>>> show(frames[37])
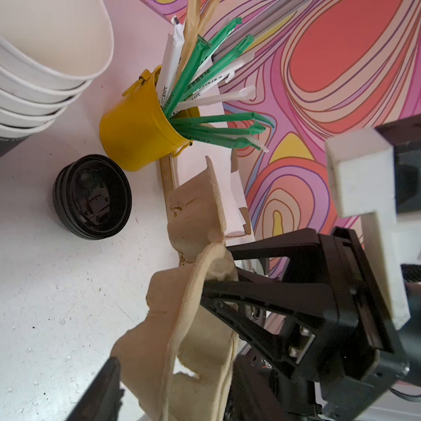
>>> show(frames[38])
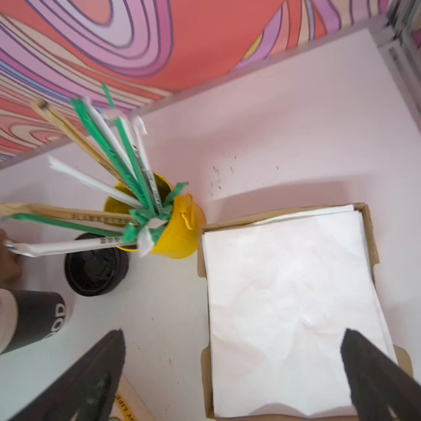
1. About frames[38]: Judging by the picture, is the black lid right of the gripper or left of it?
Left.
